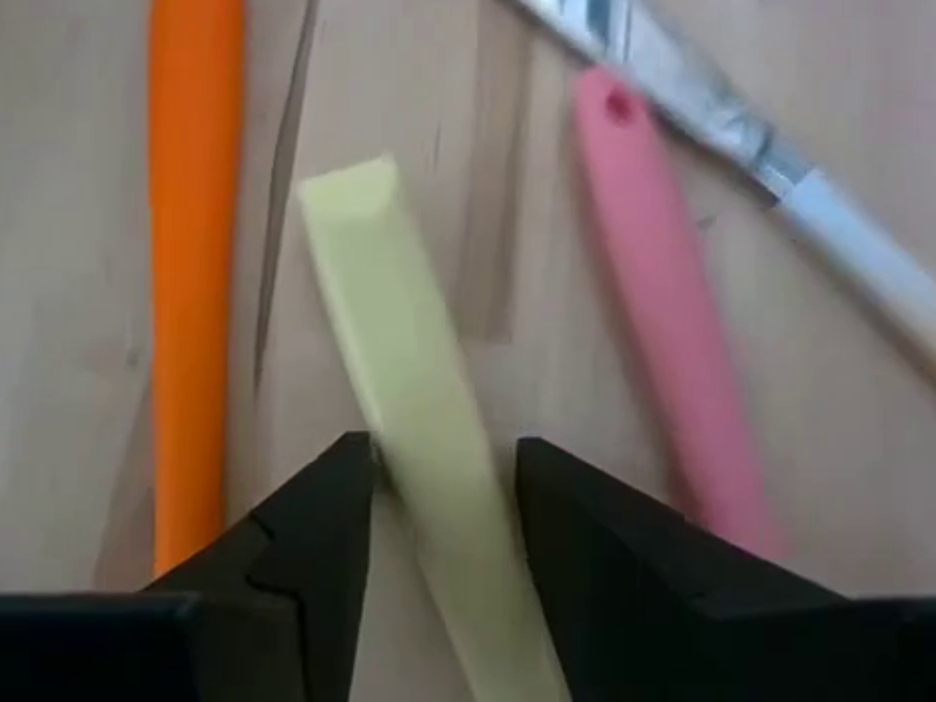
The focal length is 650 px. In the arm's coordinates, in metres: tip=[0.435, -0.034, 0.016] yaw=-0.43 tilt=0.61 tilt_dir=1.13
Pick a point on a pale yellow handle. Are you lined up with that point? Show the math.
Pale yellow handle: pixel (412, 401)
Going straight down, the gripper lands at: (446, 461)
Gap right in the picture ≈ -0.005 m
Gap up in the picture ≈ 0.010 m
Picture right, in the arm's axes = (cos(yaw), sin(yaw)) = (cos(-0.43), sin(-0.43)) = (0.909, -0.417)
Picture up, in the arm's axes = (-sin(yaw), cos(yaw)) = (0.417, 0.909)
Move = gap right × picture right + gap up × picture up = -0.005 × (0.909, -0.417) + 0.010 × (0.417, 0.909) = (0.000, 0.011) m
New position = tip + move = (0.435, -0.034) + (0.000, 0.011) = (0.435, -0.023) m
Distance to move = √(0.000² + 0.011²) = 0.011 m
Lined up (within 0.02 m)? 0.011 < 0.02, so yes
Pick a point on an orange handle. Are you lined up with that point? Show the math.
Orange handle: pixel (198, 244)
Going straight down, the gripper lands at: (446, 461)
Gap right in the picture ≈ -0.042 m
Gap up in the picture ≈ 0.036 m
Picture right, in the arm's axes = (cos(yaw), sin(yaw)) = (cos(-0.43), sin(-0.43)) = (0.909, -0.417)
Picture up, in the arm's axes = (-sin(yaw), cos(yaw)) = (0.417, 0.909)
Move = gap right × picture right + gap up × picture up = -0.042 × (0.909, -0.417) + 0.036 × (0.417, 0.909) = (-0.023, 0.050) m
New position = tip + move = (0.435, -0.034) + (-0.023, 0.050) = (0.412, 0.016) m
Distance to move = √((-0.023)² + 0.050²) = 0.055 m
Lined up (within 0.02 m)? 0.055 ≥ 0.02, so no
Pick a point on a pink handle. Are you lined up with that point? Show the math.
Pink handle: pixel (663, 284)
Going straight down, the gripper lands at: (446, 461)
Gap right in the picture ≈ 0.038 m
Gap up in the picture ≈ 0.028 m
Picture right, in the arm's axes = (cos(yaw), sin(yaw)) = (cos(-0.43), sin(-0.43)) = (0.909, -0.417)
Picture up, in the arm's axes = (-sin(yaw), cos(yaw)) = (0.417, 0.909)
Move = gap right × picture right + gap up × picture up = 0.038 × (0.909, -0.417) + 0.028 × (0.417, 0.909) = (0.046, 0.010) m
New position = tip + move = (0.435, -0.034) + (0.046, 0.010) = (0.481, -0.024) m
Distance to move = √(0.046² + 0.010²) = 0.047 m
Lined up (within 0.02 m)? 0.047 ≥ 0.02, so no
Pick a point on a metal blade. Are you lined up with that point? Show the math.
Metal blade: pixel (681, 94)
Going straight down, the gripper lands at: (446, 461)
Gap right in the picture ≈ 0.044 m
Gap up in the picture ≈ 0.065 m
Picture right, in the arm's axes = (cos(yaw), sin(yaw)) = (cos(-0.43), sin(-0.43)) = (0.909, -0.417)
Picture up, in the arm's axes = (-sin(yaw), cos(yaw)) = (0.417, 0.909)
Move = gap right × picture right + gap up × picture up = 0.044 × (0.909, -0.417) + 0.065 × (0.417, 0.909) = (0.067, 0.041) m
New position = tip + move = (0.435, -0.034) + (0.067, 0.041) = (0.502, 0.007) m
Distance to move = √(0.067² + 0.041²) = 0.079 m
Lined up (within 0.02 m)? 0.079 ≥ 0.02, so no
